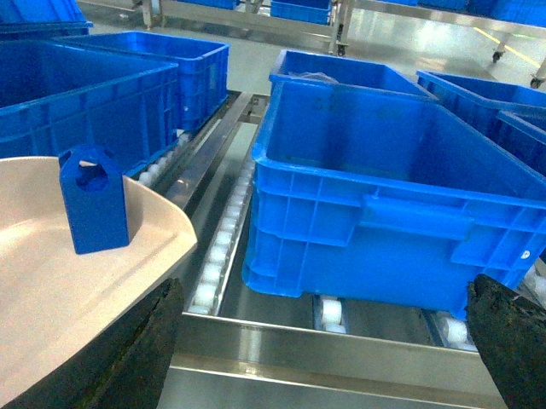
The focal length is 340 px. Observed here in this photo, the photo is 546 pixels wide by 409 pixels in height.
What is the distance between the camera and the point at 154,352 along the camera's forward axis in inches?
3.21

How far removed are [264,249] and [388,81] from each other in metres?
0.765

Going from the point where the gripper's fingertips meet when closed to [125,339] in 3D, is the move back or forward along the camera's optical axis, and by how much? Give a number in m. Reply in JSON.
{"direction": "back", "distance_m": 0.027}

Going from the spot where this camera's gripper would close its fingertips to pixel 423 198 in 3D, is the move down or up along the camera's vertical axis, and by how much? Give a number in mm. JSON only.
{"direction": "up", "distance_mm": 35}

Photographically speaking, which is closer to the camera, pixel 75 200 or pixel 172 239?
pixel 75 200

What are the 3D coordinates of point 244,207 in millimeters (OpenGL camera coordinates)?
(-59, 6, -603)

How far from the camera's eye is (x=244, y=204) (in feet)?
1.993

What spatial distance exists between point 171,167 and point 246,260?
38.1cm

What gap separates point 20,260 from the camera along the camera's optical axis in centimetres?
29.1

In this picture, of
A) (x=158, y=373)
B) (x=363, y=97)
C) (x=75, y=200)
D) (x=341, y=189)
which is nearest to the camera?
(x=158, y=373)

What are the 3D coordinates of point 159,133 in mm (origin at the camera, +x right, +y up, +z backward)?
(-231, 151, -663)

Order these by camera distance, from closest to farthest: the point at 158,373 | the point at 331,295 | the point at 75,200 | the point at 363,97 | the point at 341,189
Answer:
the point at 158,373, the point at 75,200, the point at 341,189, the point at 331,295, the point at 363,97

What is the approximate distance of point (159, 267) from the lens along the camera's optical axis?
11.52 inches

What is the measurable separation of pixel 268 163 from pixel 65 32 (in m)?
1.011

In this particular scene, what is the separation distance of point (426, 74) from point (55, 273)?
3.499 ft

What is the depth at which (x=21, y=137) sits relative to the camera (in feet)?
1.190

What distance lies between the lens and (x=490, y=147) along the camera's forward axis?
45.6cm

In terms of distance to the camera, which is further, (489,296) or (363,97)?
(363,97)

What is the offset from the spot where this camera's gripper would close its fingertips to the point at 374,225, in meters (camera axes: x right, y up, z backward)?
(0.081, 0.009, -0.217)

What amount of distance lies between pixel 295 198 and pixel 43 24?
97.0 centimetres

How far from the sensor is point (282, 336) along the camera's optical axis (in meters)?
0.346

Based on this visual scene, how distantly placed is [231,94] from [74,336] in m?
1.034

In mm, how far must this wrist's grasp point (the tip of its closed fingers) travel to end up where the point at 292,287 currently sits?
300

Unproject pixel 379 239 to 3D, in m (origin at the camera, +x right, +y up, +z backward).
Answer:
(0.102, -0.028, -0.345)

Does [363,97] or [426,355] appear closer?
[426,355]

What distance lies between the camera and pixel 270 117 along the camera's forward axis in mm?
450

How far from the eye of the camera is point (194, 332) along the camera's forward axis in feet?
1.146
